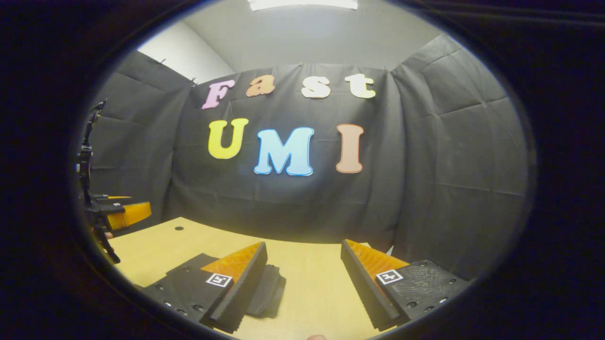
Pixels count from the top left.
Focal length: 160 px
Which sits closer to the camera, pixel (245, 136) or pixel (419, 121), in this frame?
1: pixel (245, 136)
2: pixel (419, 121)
2
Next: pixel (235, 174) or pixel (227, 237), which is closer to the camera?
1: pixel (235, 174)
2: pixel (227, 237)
2
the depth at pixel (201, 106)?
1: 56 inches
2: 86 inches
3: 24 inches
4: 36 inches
4
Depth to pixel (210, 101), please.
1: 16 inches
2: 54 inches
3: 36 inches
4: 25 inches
3
